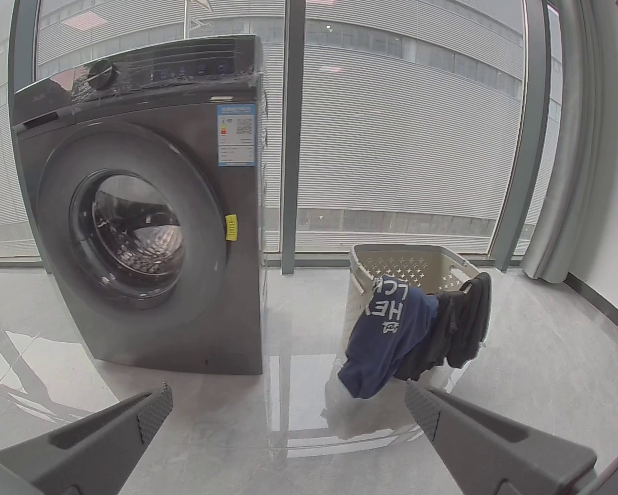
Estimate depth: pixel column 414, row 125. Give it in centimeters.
122 cm
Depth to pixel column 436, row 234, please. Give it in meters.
1.51 m
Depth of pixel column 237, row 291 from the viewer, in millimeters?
544 mm
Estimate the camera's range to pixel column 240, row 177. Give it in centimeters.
44 cm
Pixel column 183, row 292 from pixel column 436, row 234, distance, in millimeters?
1502 mm
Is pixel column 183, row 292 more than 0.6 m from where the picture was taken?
no
